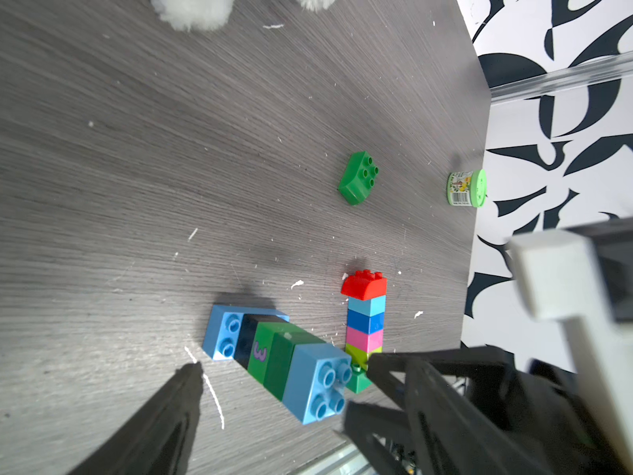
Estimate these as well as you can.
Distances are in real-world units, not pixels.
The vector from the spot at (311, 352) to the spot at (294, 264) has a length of 112 mm.
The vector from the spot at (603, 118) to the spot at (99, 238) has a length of 970 mm.
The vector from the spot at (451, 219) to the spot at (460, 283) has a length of 171 mm.
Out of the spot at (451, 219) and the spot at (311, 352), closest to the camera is the spot at (311, 352).
